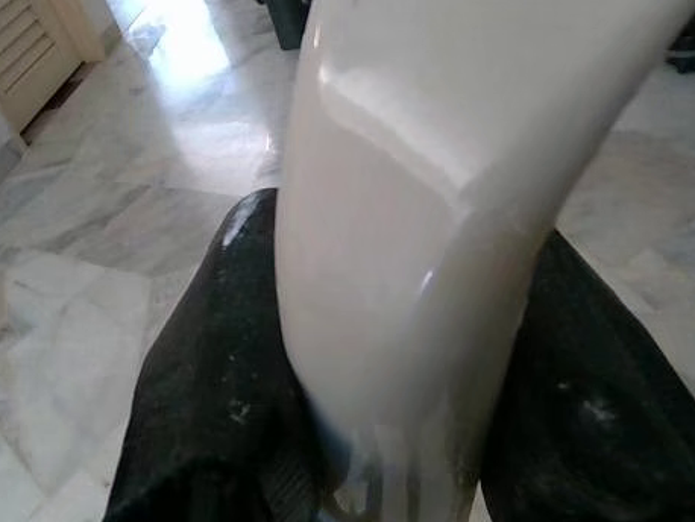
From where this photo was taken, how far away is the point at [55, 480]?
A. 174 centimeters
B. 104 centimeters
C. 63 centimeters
B
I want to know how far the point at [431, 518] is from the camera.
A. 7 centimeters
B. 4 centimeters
A
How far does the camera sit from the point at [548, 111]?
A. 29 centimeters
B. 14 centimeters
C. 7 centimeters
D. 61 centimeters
C
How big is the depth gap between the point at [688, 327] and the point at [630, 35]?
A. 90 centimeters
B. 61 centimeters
A
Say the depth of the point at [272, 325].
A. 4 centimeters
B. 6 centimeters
B
